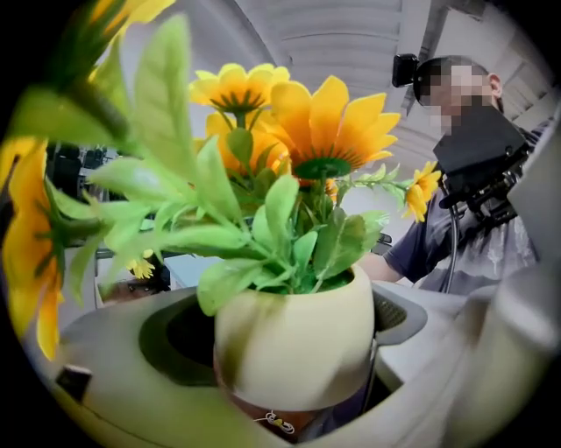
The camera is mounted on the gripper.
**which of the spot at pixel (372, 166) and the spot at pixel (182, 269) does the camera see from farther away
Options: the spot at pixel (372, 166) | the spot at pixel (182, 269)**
the spot at pixel (372, 166)

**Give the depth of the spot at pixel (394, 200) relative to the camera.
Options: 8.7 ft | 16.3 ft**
8.7 ft

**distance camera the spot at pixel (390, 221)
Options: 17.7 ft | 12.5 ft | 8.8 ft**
8.8 ft

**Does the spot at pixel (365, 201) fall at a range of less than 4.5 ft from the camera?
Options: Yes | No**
No

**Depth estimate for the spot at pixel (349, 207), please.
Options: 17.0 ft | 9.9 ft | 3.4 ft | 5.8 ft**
9.9 ft

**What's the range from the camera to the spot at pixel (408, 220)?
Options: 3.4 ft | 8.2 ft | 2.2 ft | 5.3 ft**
8.2 ft

